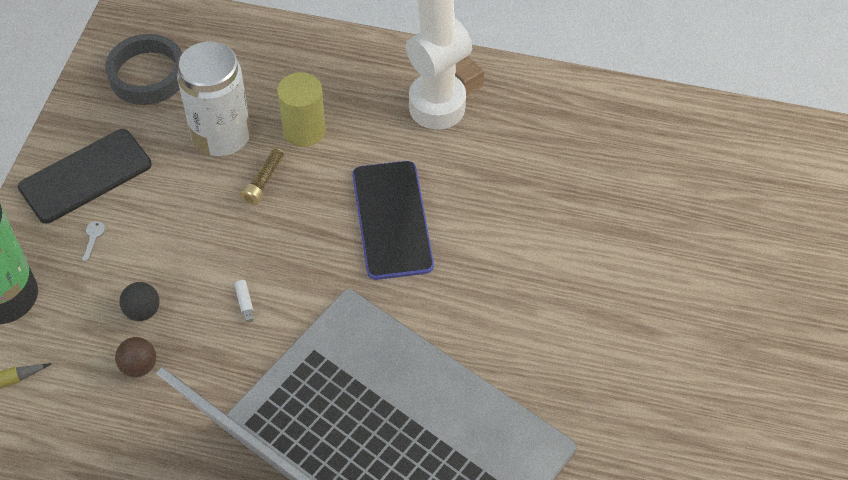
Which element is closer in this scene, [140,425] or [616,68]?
[140,425]

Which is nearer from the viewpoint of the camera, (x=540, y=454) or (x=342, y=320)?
(x=540, y=454)

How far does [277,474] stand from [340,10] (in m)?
1.549

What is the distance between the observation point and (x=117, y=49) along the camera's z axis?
5.201 ft

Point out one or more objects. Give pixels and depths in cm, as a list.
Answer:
- cylinder (301,109): 147.6 cm
- phone (392,220): 146.5 cm

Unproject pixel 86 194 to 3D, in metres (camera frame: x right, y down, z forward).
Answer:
(-0.393, -0.053, 1.481)

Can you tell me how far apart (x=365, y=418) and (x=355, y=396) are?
0.089 feet

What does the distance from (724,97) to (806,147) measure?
11.9cm

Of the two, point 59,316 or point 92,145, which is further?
point 92,145

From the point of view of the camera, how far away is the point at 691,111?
157.0 cm

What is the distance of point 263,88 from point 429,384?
0.465 meters

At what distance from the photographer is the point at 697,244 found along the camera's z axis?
1461 mm

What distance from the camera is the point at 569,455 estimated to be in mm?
1301

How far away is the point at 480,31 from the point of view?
2.641 metres

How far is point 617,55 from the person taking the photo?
260.8 centimetres

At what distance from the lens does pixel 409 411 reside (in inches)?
52.24

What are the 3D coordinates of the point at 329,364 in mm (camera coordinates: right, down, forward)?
(-101, 133, 1356)

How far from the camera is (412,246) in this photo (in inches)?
56.91
